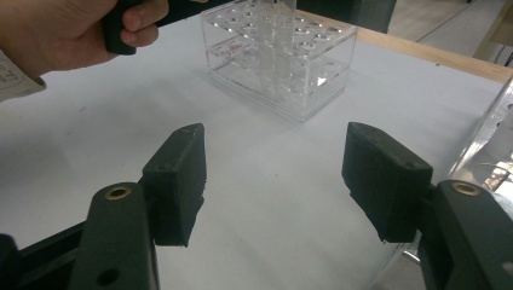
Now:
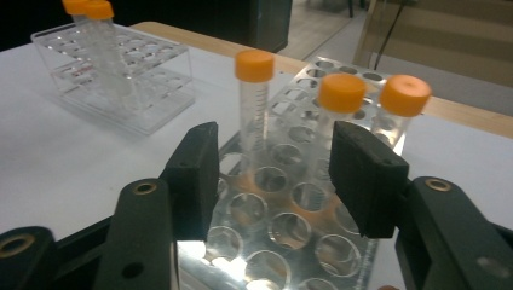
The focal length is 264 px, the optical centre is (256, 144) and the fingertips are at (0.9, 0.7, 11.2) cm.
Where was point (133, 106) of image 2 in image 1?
[289, 90]
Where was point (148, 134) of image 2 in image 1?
[302, 121]
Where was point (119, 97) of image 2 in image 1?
[274, 78]
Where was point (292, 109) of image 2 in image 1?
out of view
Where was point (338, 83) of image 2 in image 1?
out of view
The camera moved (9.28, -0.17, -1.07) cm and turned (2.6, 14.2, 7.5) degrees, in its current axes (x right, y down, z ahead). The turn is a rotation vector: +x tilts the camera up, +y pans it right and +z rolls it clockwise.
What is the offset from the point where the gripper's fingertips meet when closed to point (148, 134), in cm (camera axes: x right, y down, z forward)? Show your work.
Match in image 1: (302, 121)
Lens distortion: small
Without the rotation = (302, 121) rotated by (-2.6, -14.2, -7.5) degrees = (234, 132)
Shift in x = 234 - 148 = 86 px
Pixels from centre = 234 - 256 = -22 px
Depth = (focal length * move right - pixels from centre * move ahead) / shift = (264 * 9.28 - (-22) * (-1.07)) / 86 = (2449.92 - 23.54) / 86 = 2426.38 / 86 = 28.2 cm
Right of the camera = (x - centre x) * depth / focal length = (148 - 256) * 28.2 / 264 = -11.5 cm
Down from the camera = (y - centre y) * depth / focal length = (134 - 144) * 28.2 / 264 = -1.1 cm
From the fingertips = (right, down, depth) - fingertips = (-11.5, -1.1, 28.2) - (0.9, 0.7, 11.2) = (-12.4, -1.8, 17.0) cm
Between the fingers? no
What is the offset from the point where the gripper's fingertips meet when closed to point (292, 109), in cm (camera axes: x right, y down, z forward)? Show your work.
Match in image 1: out of view, so can't triangulate
Depth ≈ 20.2 cm
Right of the camera = (x - centre x) * depth / focal length = (292 - 256) * 20.2 / 264 = 2.8 cm
Down from the camera = (y - centre y) * depth / focal length = (109 - 144) * 20.2 / 264 = -2.7 cm
From the fingertips = (right, down, depth) - fingertips = (2.8, -2.7, 20.2) - (0.9, 0.7, 11.2) = (1.9, -3.4, 9.0) cm
Between the fingers? no
